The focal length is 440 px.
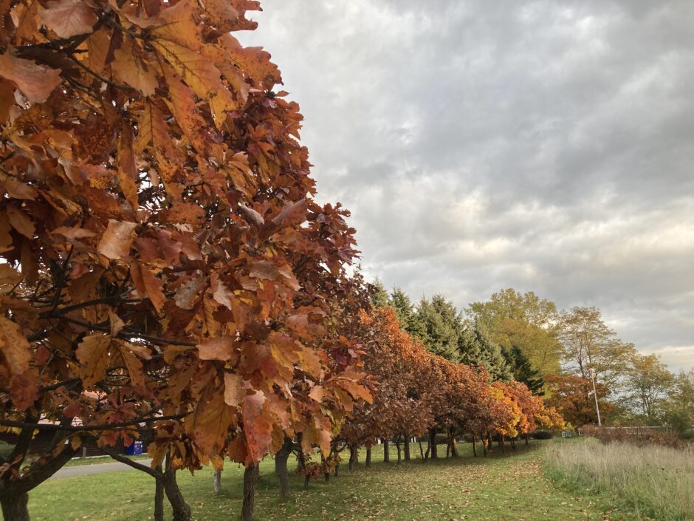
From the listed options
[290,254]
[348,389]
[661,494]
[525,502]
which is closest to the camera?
[348,389]

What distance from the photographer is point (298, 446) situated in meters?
10.3

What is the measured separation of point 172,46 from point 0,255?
885 mm

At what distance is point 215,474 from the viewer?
1279 centimetres

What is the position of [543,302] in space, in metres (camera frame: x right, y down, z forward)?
(17.87, 3.84, 39.97)

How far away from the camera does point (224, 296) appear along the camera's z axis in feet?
3.48

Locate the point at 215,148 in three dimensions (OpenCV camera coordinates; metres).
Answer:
(-0.54, -0.45, 1.78)

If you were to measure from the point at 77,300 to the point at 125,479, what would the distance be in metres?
17.9

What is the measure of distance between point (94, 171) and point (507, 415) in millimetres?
23812

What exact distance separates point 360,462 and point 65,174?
23.9 m

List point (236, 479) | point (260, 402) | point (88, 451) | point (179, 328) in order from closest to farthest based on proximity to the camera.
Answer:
point (260, 402) < point (179, 328) < point (236, 479) < point (88, 451)

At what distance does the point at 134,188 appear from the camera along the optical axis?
1.06m

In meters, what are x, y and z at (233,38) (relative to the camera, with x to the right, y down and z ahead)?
(-0.32, -0.62, 1.23)

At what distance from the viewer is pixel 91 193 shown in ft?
3.40

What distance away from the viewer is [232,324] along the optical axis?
1.24 m

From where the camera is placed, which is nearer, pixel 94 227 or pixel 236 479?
pixel 94 227

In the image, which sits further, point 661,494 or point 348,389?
point 661,494

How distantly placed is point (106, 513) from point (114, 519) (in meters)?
0.59

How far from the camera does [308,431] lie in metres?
1.84

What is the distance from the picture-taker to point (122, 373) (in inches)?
115

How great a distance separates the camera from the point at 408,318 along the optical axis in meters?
30.7

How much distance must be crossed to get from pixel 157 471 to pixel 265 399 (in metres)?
4.25

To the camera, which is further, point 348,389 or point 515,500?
point 515,500
